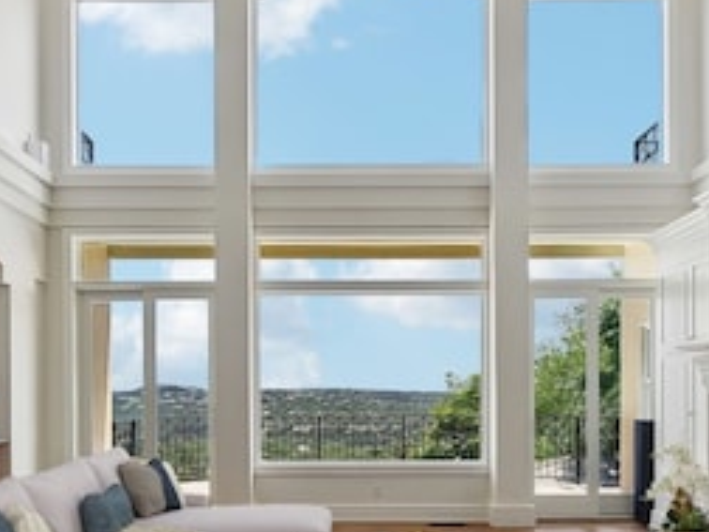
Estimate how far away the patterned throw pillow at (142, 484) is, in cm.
565.4
